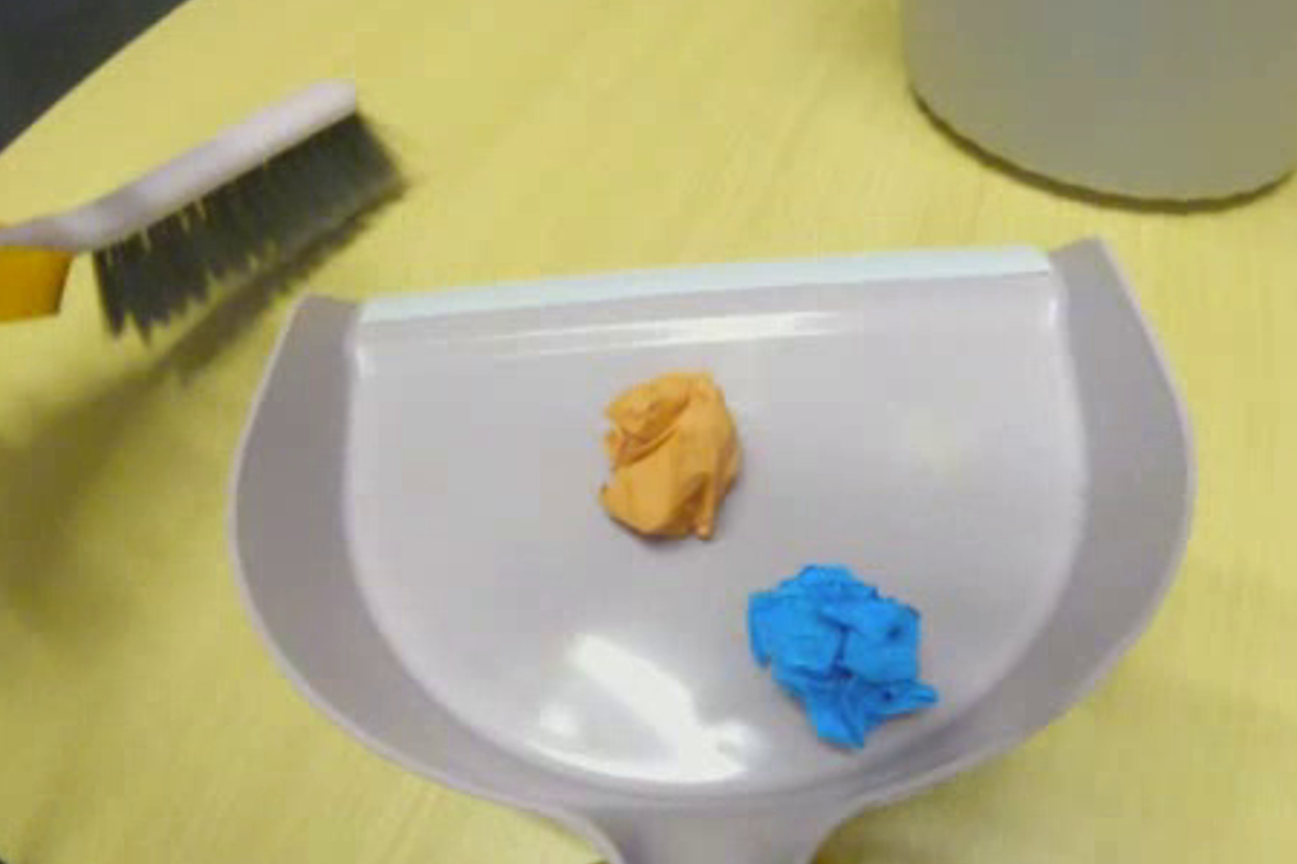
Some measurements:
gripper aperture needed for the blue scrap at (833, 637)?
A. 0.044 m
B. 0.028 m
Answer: B
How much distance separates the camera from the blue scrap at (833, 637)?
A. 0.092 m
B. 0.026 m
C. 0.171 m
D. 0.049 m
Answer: C
